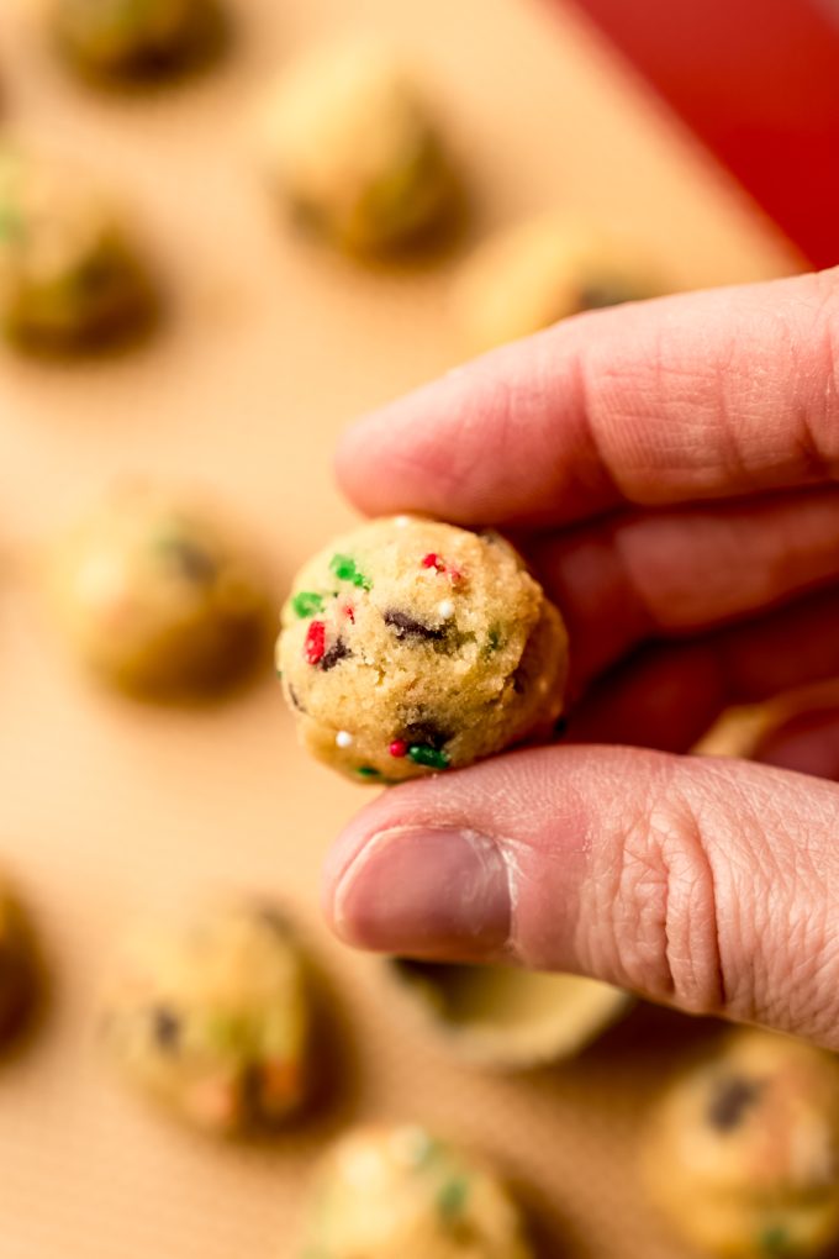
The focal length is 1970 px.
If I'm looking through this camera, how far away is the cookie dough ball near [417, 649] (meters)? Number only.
0.162
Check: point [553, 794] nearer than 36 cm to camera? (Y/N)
Y
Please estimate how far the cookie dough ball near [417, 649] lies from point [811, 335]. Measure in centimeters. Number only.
4.6
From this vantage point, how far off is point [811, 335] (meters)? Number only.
0.173
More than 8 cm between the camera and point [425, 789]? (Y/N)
Y
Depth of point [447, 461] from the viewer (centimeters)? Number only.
18.8
